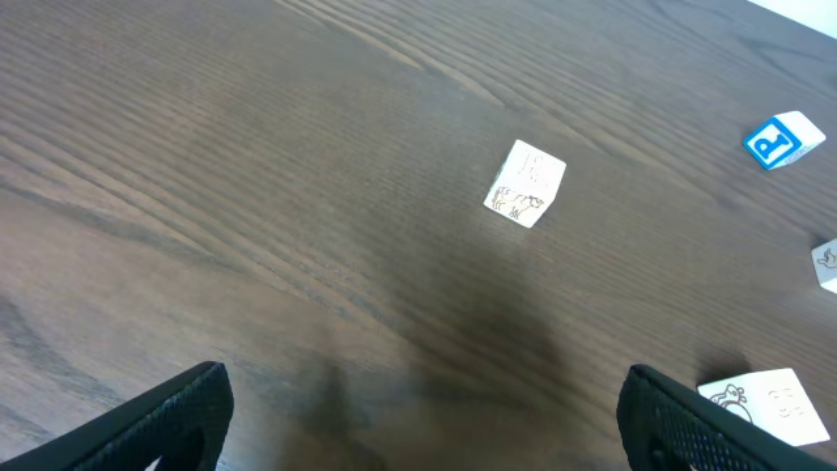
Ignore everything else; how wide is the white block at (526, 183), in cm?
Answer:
3.1 cm.
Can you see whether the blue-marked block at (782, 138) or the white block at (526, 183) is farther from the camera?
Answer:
The blue-marked block.
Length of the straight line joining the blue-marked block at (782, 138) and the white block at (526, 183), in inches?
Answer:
9.0 in.
